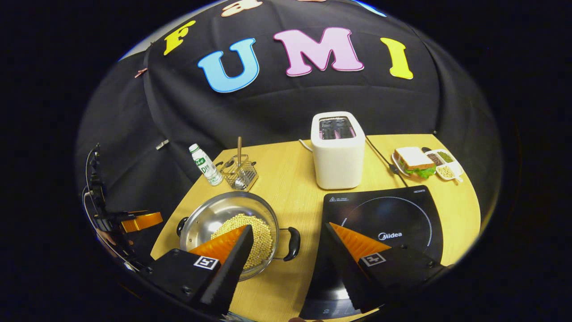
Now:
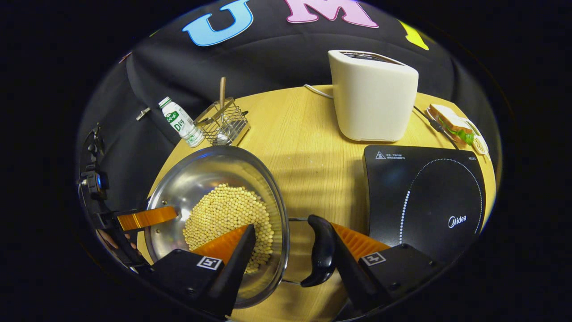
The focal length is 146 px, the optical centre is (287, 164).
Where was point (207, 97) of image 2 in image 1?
[220, 141]
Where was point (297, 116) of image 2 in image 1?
[291, 170]
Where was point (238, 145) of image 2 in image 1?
[250, 189]
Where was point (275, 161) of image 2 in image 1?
[274, 202]
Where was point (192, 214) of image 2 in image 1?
[220, 231]
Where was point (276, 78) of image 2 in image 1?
[278, 130]
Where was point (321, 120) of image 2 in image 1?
[307, 172]
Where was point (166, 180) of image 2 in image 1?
[199, 211]
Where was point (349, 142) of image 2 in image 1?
[322, 190]
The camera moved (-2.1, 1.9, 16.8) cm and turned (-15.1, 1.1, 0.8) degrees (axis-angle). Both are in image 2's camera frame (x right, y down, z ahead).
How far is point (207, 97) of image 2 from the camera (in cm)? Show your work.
Match in image 1: (220, 141)
Lens distortion: too large to triangulate
Depth by eye ~ 59.7 cm
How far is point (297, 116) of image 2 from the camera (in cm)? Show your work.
Match in image 1: (291, 170)
Lens distortion: too large to triangulate
Depth by eye ~ 34.1 cm
